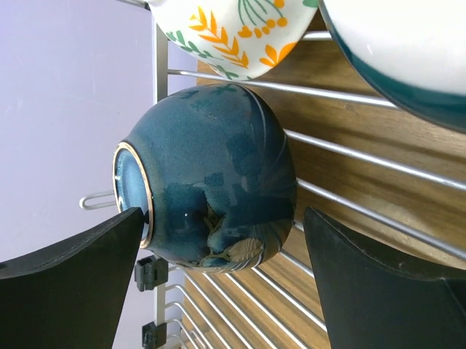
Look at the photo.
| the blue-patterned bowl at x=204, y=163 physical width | 109 mm |
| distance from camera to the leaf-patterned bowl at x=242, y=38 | 133 mm |
